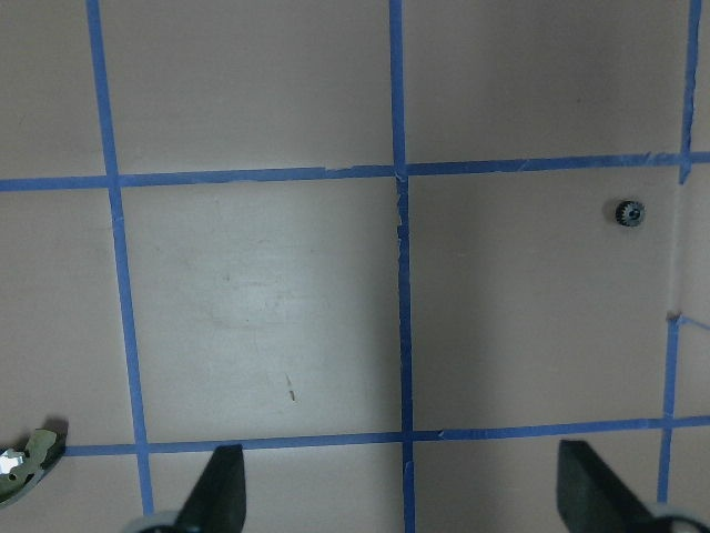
Prompt: From the tips of the fingers, how far forward along the approach axis is the gear (centimetres)?
Response: 28.5 cm.

Prompt: What lateral and vertical jog brings the TCP onto the line toward the gear (centimetres)?
Response: Right 21.4 cm, up 7.4 cm.

